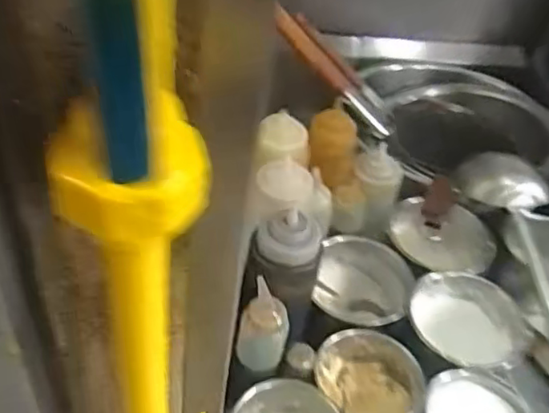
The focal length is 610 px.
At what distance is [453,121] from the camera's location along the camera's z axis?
103.7 cm

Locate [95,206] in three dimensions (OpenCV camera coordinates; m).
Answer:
(-0.064, 0.000, 0.213)

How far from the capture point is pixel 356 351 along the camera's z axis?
2.414ft

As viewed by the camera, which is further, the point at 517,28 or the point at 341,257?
the point at 517,28

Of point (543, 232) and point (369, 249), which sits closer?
point (369, 249)

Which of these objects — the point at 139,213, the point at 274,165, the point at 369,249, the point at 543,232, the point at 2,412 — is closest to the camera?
the point at 139,213

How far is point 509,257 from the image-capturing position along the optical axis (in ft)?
2.744

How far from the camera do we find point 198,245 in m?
0.346

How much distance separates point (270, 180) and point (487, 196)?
0.336 meters

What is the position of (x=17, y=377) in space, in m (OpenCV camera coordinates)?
(-0.155, 0.103, 0.354)

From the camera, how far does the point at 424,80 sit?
111.5 cm

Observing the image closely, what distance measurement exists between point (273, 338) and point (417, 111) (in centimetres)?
58.4

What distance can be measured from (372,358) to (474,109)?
51.5 cm

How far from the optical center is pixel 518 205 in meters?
0.826

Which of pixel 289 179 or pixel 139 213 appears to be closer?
pixel 139 213

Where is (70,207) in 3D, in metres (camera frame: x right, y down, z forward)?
(-0.074, 0.000, 0.216)

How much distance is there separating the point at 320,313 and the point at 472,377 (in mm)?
180

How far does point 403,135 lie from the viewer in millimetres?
1045

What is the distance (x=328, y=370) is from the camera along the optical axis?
71.1 cm

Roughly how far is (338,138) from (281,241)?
21.4 cm

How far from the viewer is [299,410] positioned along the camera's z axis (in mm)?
674

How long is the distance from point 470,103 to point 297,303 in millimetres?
536

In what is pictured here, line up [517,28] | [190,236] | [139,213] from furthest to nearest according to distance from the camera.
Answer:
[517,28]
[190,236]
[139,213]
